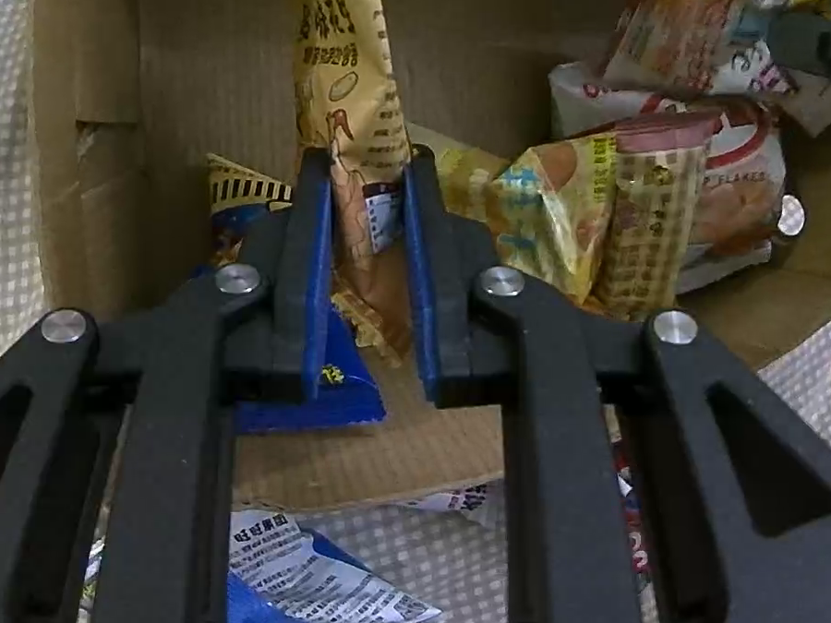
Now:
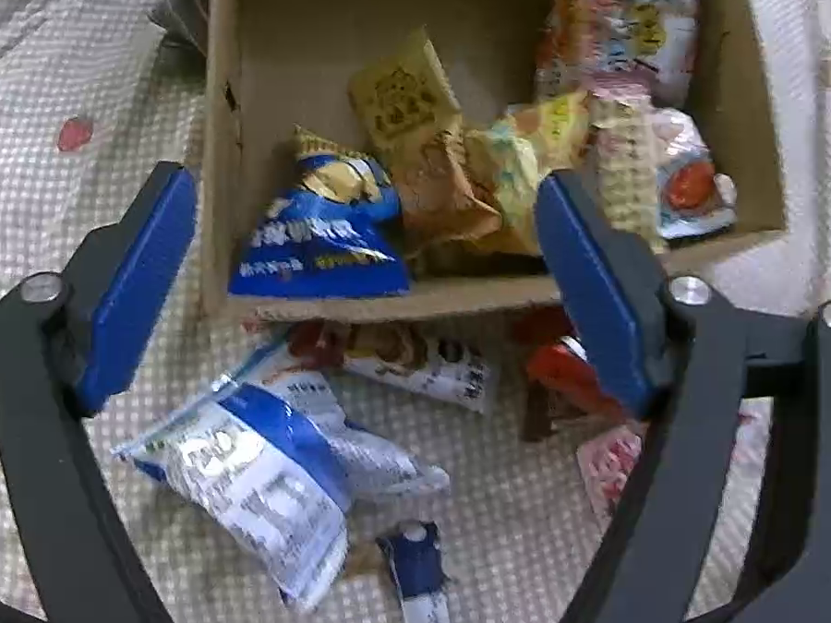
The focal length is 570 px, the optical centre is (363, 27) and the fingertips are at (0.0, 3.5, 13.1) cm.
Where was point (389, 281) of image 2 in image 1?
[353, 406]
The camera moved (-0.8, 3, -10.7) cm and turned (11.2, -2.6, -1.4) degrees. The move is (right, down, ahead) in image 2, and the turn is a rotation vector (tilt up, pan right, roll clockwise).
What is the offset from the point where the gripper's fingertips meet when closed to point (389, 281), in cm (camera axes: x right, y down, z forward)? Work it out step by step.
In image 1: (353, 406)
Lens distortion: too large to triangulate
Estimated depth ≈ 21.5 cm
Right of the camera ≈ 1.0 cm
Down from the camera ≈ 10.4 cm
Offset = (right, down, depth) - fingertips = (1.0, 10.4, 21.5) - (0.0, 3.5, 13.1) = (1.0, 6.9, 8.4) cm
If I closed now, would that point be between the fingertips? no
